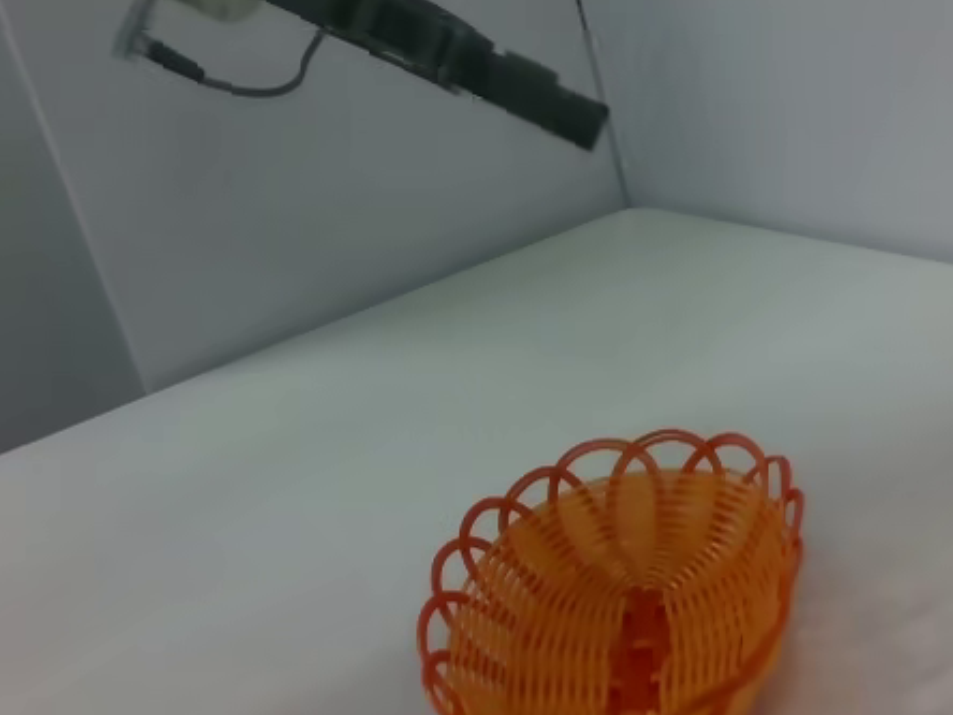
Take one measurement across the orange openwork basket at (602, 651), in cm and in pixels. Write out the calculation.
Actual size ≈ 12.4 cm
Opposite edges: (431, 599), (789, 613)
Size in the image = sqrt((789 - 431)^2 + (613 - 599)^2) = 358 px
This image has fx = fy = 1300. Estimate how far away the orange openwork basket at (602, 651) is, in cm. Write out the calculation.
Distance = focal length * actual size / size in the image = 1300 * 12.4 / 358 = 45.0 cm
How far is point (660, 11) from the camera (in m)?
0.88
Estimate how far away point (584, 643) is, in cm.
45.0
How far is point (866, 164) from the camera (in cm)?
74.5
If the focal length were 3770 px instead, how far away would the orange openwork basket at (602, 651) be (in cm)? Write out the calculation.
Distance = focal length * actual size / size in the image = 3770 * 12.4 / 358 = 130.6 cm
